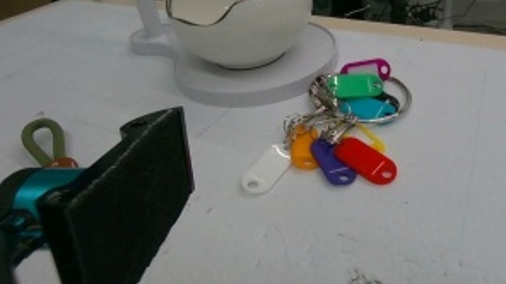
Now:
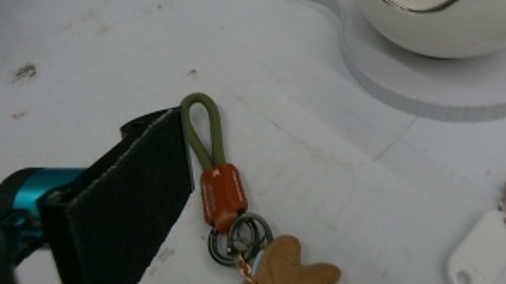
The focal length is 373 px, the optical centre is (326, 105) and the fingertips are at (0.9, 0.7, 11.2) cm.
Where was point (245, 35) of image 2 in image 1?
[93, 83]
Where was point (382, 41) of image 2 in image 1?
[205, 65]
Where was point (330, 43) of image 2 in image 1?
[168, 78]
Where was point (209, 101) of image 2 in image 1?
[54, 124]
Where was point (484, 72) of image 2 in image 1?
[277, 71]
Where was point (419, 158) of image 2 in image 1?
[229, 130]
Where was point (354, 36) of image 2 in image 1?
[184, 67]
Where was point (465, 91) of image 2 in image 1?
[262, 82]
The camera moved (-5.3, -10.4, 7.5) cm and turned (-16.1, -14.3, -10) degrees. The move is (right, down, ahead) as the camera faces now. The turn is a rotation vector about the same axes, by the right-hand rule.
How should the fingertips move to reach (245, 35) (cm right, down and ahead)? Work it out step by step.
Match in image 1: (93, 83)
Lens distortion: small
Without the rotation = (93, 83) rotated by (16.1, 14.3, 10) degrees = (212, -50)
Parallax in y = -50 − 35 = -85 px
Pixels from centre = -50 − 105 = -155 px
Depth = (focal length × move down − pixels from centre × move ahead) / parallax = (373 × (-10.4) − (-155) × 7.5) / (-85) = (-3879.2 − (-1162.5)) / (-85) = -2716.7 / (-85) = 32.0 cm
Right of the camera = (x − centre x) × depth / focal length = (245 − 326) × 32.0 / 373 = -6.9 cm
Down from the camera = (y − centre y) × depth / focal length = (35 − 105) × 32.0 / 373 = -6.0 cm
From the fingertips = (right, down, depth) − fingertips = (-6.9, -6.0, 32.0) − (0.9, 0.7, 11.2) = (-7.8, -6.7, 20.8) cm
Between the fingers? no
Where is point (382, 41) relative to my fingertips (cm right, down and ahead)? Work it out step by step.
Match in image 1: (205, 65)
Lens distortion: small
Without the rotation = (205, 65) rotated by (16.1, 14.3, 10) degrees = (315, -56)
Parallax in y = -56 − 41 = -97 px
Pixels from centre = -56 − 105 = -161 px
Depth = (focal length × move down − pixels from centre × move ahead) / parallax = (373 × (-10.4) − (-161) × 7.5) / (-97) = (-3879.2 − (-1207.5)) / (-97) = -2671.7 / (-97) = 27.5 cm
Right of the camera = (x − centre x) × depth / focal length = (382 − 326) × 27.5 / 373 = 4.1 cm
Down from the camera = (y − centre y) × depth / focal length = (41 − 105) × 27.5 / 373 = -4.7 cm
From the fingertips = (right, down, depth) − fingertips = (4.1, -4.7, 27.5) − (0.9, 0.7, 11.2) = (3.2, -5.4, 16.3) cm
Between the fingers? no
